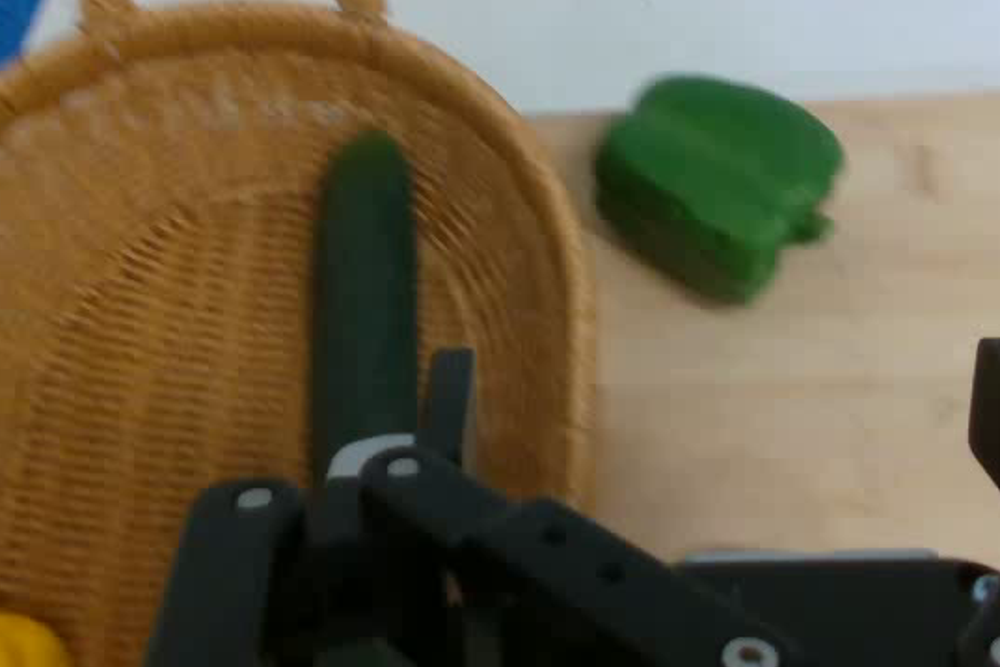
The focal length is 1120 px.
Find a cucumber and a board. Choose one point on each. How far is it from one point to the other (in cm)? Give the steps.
Cucumber: pixel (364, 289), depth ≈ 39.5 cm
Board: pixel (872, 362), depth ≈ 42.3 cm
Difference across the image ≈ 18.8 cm
Depth difference = 42.3 - 39.5 = 2.8 cm
Straight-line distance = sqrt(difference across the image^2 + depth difference^2) = sqrt(18.8^2 + 2.8^2) = 19.0 cm
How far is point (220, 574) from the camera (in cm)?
11.4
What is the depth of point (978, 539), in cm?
39.8
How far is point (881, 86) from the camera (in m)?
0.480
